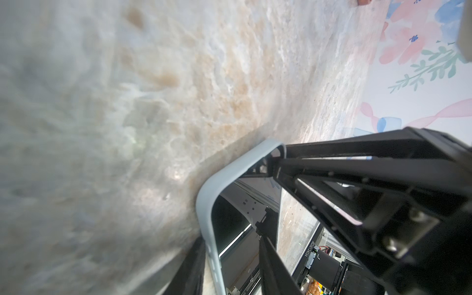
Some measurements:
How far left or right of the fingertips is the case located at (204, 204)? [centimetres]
left 1.3 centimetres
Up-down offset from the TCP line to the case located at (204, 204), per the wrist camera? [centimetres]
up 3.0 centimetres
